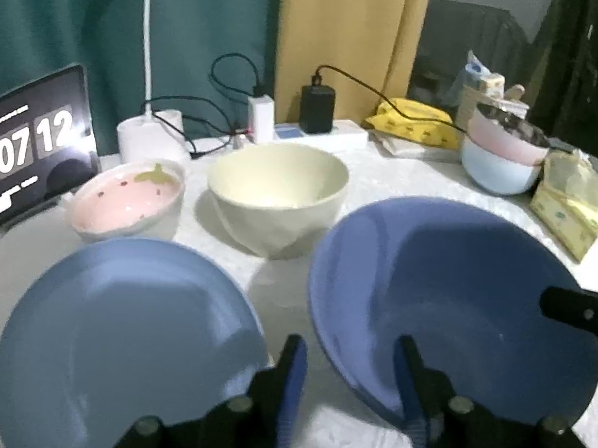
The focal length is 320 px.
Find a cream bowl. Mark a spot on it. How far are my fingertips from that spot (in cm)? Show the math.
Where the fingertips would meet: at (346, 348), depth: about 13.1 cm
Cream bowl: at (277, 192), depth: about 30.7 cm
Forward = object depth - fingertip depth = 30.7 - 13.1 = 17.6 cm
Right of the fingertips: about -6.9 cm
Down from the fingertips: about -10.9 cm
Distance = sqrt(forward^2 + right^2 + down^2) = sqrt(17.6^2 + (-6.9)^2 + (-10.9)^2) = 21.8 cm
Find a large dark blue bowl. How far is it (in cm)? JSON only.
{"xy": [452, 305], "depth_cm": 22.5}
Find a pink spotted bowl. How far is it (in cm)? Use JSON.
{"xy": [128, 202], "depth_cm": 26.5}
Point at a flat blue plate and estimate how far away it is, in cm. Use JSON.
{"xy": [122, 357], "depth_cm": 16.6}
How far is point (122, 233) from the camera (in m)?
0.19
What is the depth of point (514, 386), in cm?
16.7
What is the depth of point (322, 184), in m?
0.30
